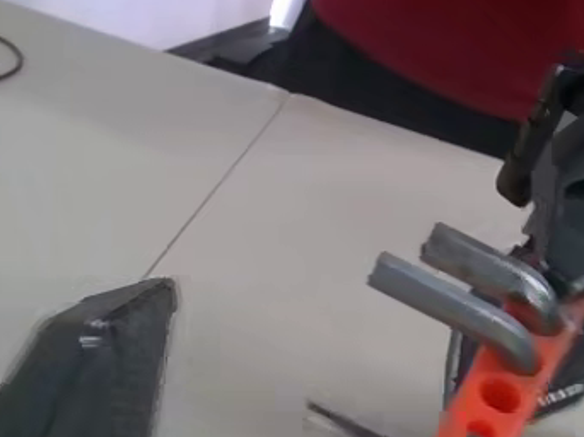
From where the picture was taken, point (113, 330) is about 7.7 cm away.
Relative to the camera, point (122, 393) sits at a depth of 7.8 cm.
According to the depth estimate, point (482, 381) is 9.0 cm from the camera.
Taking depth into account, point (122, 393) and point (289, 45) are 82.2 cm apart.
